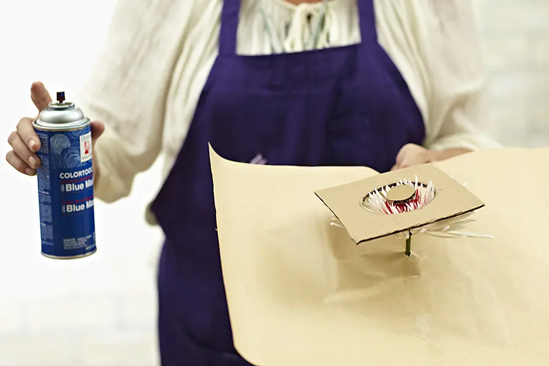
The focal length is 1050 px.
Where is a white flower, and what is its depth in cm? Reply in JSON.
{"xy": [416, 204], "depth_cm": 111.1}
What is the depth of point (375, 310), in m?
1.058
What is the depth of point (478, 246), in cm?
111.7
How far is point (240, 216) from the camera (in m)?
1.134
